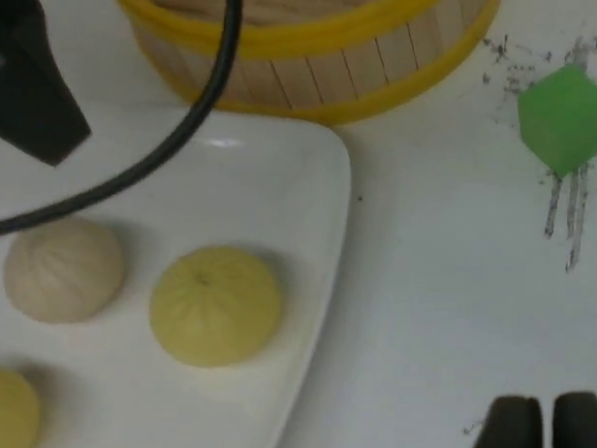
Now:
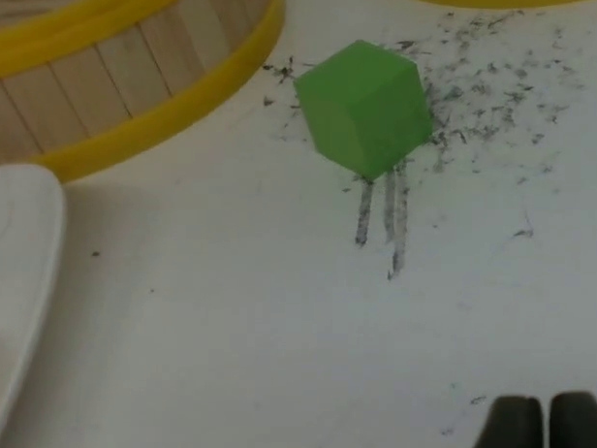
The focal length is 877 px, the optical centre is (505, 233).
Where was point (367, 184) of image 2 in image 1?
[557, 181]
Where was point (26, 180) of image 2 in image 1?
[323, 141]
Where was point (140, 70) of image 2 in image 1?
[400, 53]
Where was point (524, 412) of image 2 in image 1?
on the gripper
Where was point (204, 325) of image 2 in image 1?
[435, 276]
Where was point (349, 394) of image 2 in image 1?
[531, 355]
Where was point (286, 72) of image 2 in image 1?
[501, 50]
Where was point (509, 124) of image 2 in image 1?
out of view
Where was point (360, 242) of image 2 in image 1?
[547, 233]
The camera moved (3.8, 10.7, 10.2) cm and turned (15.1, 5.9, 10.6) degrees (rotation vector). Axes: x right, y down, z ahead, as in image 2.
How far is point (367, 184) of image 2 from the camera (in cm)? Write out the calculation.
Same point in image 1: (557, 181)
Lens distortion: small
Without the rotation = (557, 181) rotated by (-15.1, -5.9, -10.6) degrees = (478, 413)
Parallax in y = 413 - 184 = 229 px
Pixels from centre = 413 - 233 = 180 px
Depth = (focal length * move down - pixels from centre * move ahead) / parallax = (877 * 10.7 - 180 * 10.2) / 229 = (9383.9 - 1836) / 229 = 7547.9 / 229 = 33.0 cm
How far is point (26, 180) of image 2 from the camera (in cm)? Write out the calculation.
Same point in image 1: (323, 141)
Lens distortion: small
Without the rotation = (323, 141) rotated by (-15.1, -5.9, -10.6) degrees = (231, 419)
Parallax in y = 419 - 180 = 239 px
Pixels from centre = 419 - 233 = 186 px
Depth = (focal length * move down - pixels from centre * move ahead) / parallax = (877 * 10.7 - 186 * 10.2) / 239 = (9383.9 - 1897.2) / 239 = 7486.7 / 239 = 31.3 cm
